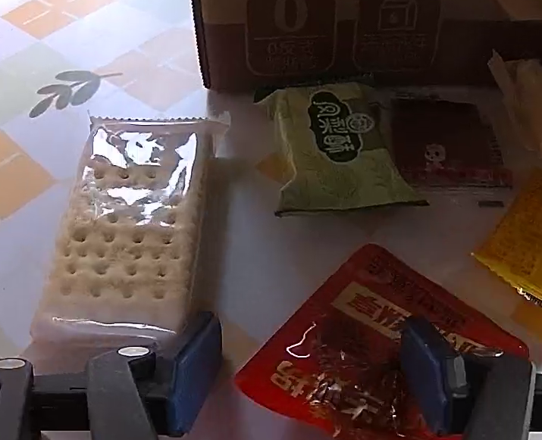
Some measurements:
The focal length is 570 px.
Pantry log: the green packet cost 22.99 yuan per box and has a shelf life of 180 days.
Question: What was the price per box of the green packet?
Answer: The green packet cost 22.99 yuan per box.

Question: Which of these is closer to the viewer: the green packet seen at <340, 155> or the spot at <518, 321>?
Answer: The spot at <518, 321>.

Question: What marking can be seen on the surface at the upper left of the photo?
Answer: A leafy sprig design

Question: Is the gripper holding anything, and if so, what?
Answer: It doesn't appear to be holding anything.

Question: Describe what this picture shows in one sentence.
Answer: Several wrapped snacks, including a clear pack of crackers and green, red and yellow packets, lie on a patterned surface in front of a brown box, with dark gripper fingers at the bottom edge.

Question: Depth reading at the red snack packet seen at <367, 363>? Measure in centimeters. A rough figure will do. Write numbers in words.
Answer: Sixteen centimetres.

Question: how far away is the spot at <518, 321> from the green packet seen at <340, 155>
Measure in centimeters. A rough figure will do. Write numbers in words.
Answer: Eight centimetres.

